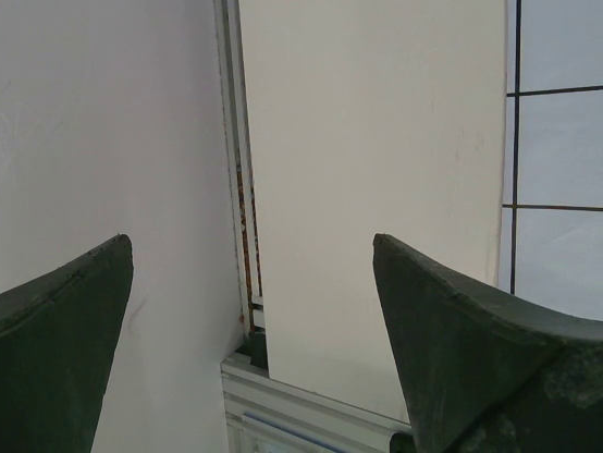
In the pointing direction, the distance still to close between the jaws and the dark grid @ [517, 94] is 16.6 centimeters.
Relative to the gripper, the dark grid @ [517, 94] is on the right.
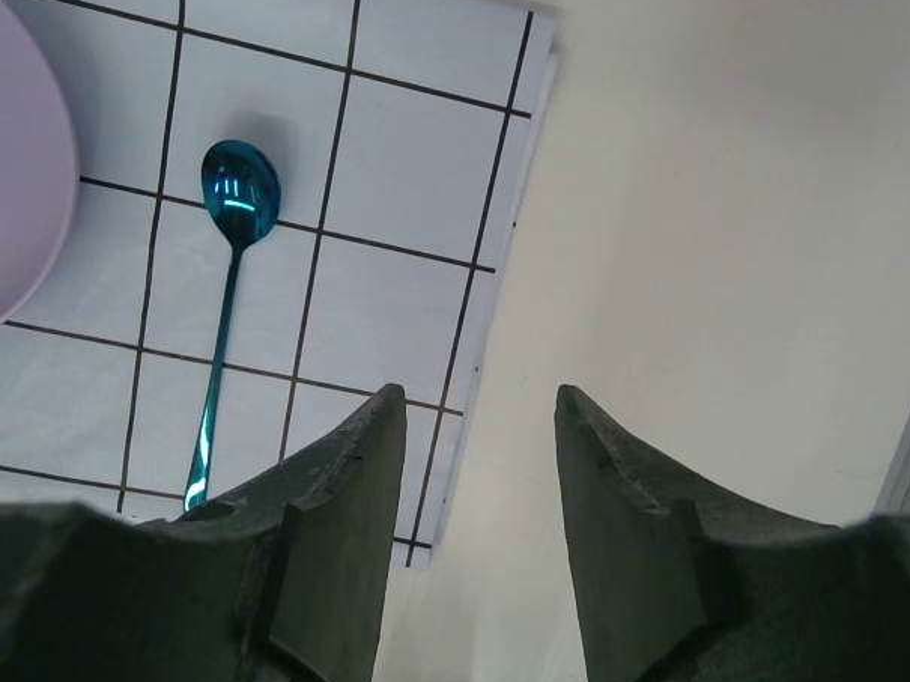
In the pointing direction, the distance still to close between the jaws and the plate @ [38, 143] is 16.7 centimeters.
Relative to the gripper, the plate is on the left.
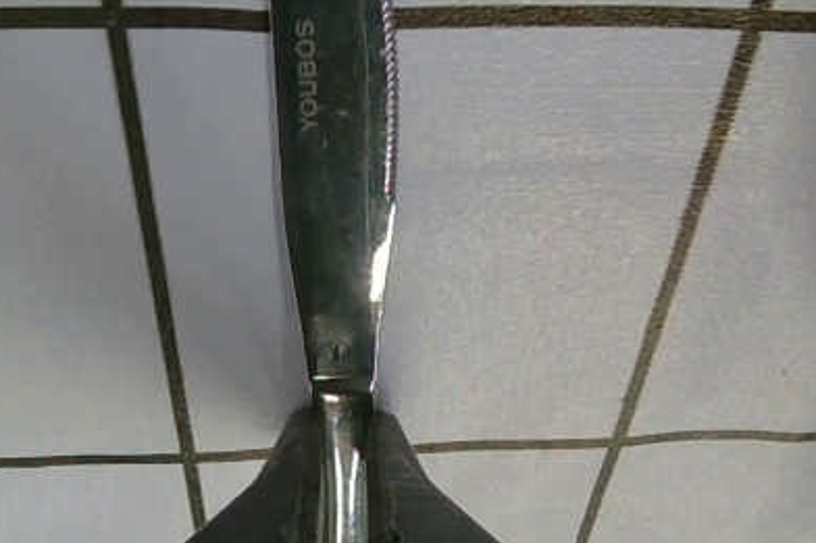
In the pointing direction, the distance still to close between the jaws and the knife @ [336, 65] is 1.2 centimeters.
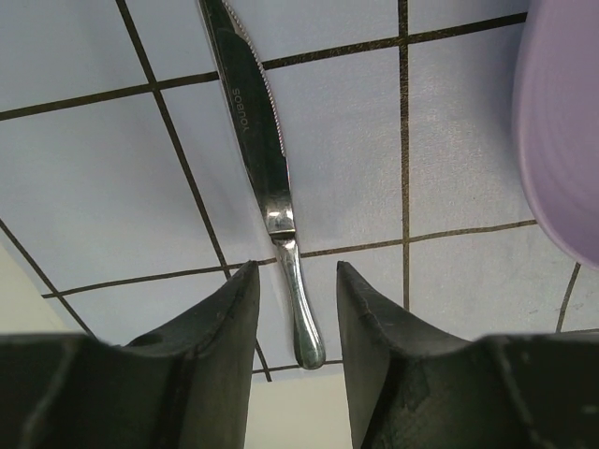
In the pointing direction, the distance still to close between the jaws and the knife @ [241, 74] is 3.3 centimeters.
